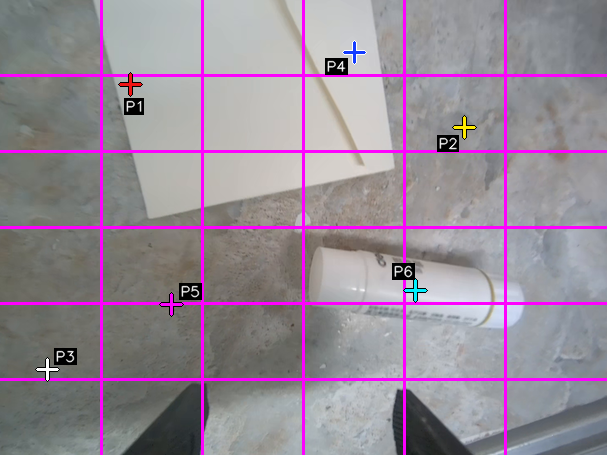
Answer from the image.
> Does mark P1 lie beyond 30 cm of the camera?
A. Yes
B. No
B.
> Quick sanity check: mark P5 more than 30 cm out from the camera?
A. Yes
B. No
B.
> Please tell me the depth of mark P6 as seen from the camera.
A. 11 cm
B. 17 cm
A.
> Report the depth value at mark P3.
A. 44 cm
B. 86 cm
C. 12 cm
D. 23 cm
C.
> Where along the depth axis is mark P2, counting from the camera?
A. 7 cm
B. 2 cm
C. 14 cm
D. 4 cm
C.
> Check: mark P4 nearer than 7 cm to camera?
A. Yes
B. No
B.
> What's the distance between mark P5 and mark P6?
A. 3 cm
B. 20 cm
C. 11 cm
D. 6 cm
C.
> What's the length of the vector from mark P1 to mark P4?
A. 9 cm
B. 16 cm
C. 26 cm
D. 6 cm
A.
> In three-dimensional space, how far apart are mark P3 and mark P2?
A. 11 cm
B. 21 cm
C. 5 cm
B.
